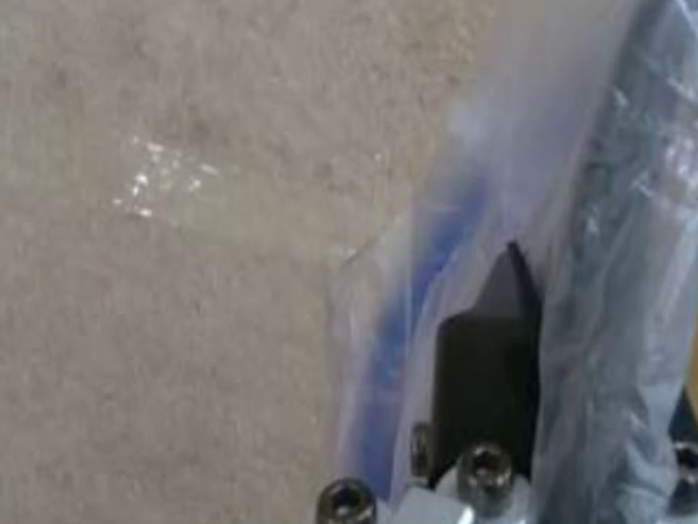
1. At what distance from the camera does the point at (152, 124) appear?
502 millimeters
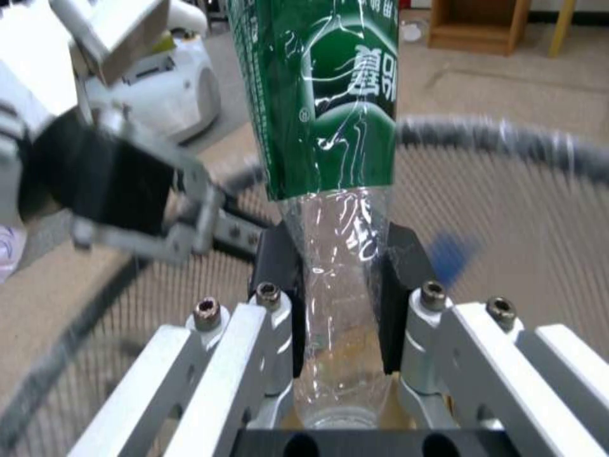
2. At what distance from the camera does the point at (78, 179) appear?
125 millimeters
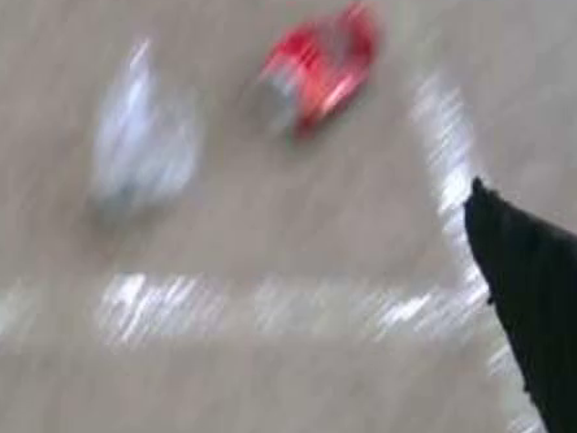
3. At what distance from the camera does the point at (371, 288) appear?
546 millimeters
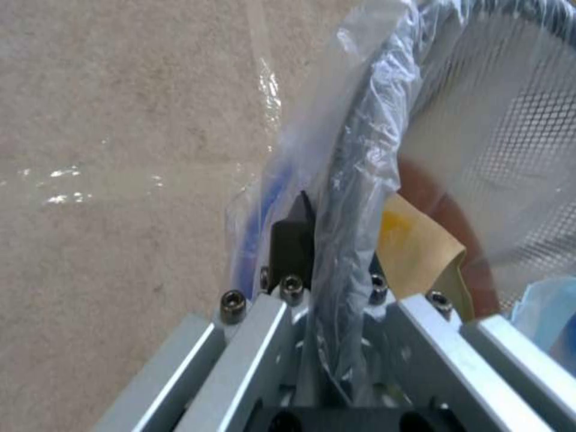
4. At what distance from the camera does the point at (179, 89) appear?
522 millimeters
